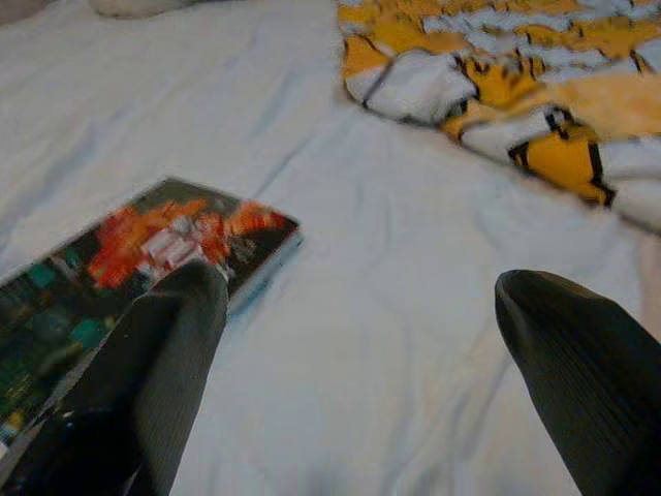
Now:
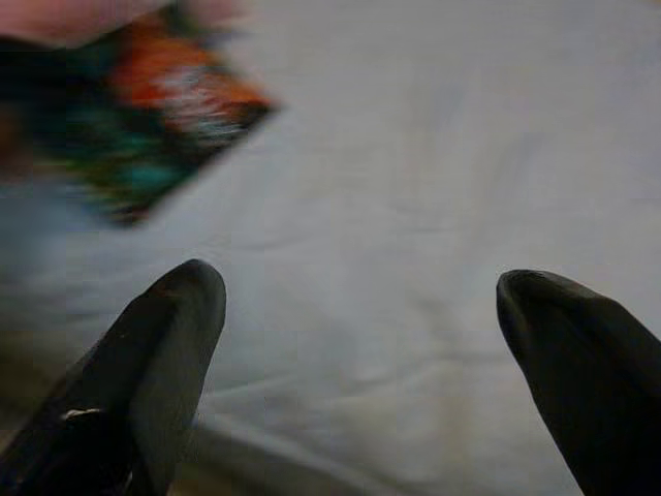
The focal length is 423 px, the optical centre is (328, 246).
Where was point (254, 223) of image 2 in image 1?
out of view
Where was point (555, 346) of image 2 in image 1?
on the gripper
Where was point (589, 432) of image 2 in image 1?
on the gripper
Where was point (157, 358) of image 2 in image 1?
on the gripper
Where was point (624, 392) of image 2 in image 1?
on the gripper
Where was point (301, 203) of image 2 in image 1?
out of view
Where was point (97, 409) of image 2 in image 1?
on the gripper
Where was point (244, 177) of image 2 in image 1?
out of view
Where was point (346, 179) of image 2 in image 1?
out of view
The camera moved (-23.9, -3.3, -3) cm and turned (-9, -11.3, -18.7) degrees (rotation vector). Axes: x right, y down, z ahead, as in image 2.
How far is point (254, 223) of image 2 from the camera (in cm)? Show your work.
Same point in image 1: out of view, so can't triangulate
Depth by eye ~ 32.3 cm
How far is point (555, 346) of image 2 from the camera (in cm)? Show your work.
Same point in image 1: it moves with the camera, so can't triangulate
Depth by eye ~ 7.9 cm
